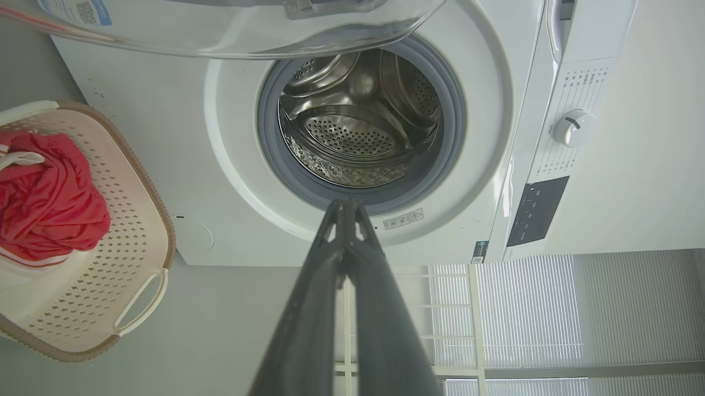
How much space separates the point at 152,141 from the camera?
0.480 metres

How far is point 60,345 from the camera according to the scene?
0.325 m

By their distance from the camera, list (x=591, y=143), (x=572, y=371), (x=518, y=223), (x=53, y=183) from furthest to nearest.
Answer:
(x=572, y=371) > (x=518, y=223) > (x=591, y=143) > (x=53, y=183)

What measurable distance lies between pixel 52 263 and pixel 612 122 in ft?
2.958

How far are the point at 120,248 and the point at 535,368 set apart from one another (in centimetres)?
210.3

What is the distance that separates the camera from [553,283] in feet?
5.381

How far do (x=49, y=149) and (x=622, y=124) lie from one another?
86.3 cm

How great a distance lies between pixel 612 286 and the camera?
1539mm

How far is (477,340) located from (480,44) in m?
1.799

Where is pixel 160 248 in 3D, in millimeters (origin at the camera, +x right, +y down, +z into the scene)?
(-337, 105, 473)

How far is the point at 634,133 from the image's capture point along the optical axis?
1.444 ft

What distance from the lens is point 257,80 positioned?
430mm

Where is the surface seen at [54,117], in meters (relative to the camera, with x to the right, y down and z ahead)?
(-0.381, -0.093, 0.330)

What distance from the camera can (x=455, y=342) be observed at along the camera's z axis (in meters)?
1.696

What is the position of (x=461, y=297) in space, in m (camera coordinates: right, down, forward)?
(0.730, 0.713, 1.775)

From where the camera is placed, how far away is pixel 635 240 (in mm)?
589

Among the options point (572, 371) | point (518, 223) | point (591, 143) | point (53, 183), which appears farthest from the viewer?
point (572, 371)

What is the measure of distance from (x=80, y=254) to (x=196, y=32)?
1.365 ft

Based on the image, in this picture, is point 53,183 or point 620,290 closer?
point 53,183

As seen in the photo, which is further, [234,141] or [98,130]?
[234,141]

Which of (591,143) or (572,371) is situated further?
(572,371)

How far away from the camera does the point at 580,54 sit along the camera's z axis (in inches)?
14.28

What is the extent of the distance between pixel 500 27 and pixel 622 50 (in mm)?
192
